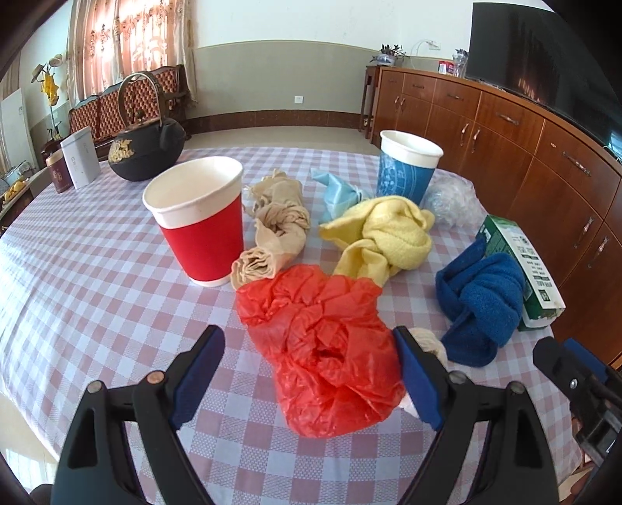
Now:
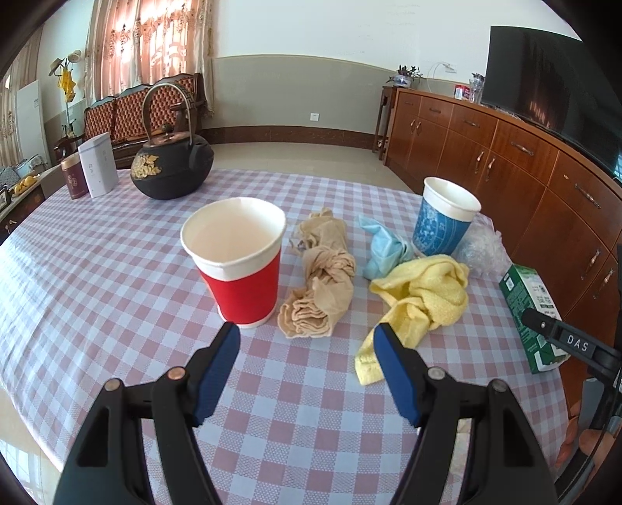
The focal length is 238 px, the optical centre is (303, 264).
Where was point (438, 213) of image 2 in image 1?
[395, 160]
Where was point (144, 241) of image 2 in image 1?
[119, 217]
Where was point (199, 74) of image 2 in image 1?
[181, 65]
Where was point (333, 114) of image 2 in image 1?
[317, 96]
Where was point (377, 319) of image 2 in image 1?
[333, 266]
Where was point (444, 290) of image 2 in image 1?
[396, 228]
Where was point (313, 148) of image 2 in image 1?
[299, 130]
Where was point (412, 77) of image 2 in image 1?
[395, 55]
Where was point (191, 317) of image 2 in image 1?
[151, 275]
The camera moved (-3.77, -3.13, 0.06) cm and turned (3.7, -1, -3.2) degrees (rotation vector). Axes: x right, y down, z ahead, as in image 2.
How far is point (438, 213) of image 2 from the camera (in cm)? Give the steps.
Match in image 1: (395, 160)
Lens distortion: too large to triangulate
Depth ≈ 20.9 cm
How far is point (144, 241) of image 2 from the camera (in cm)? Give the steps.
Match in image 1: (119, 217)
Lens distortion: too large to triangulate
Depth ≈ 25.3 cm
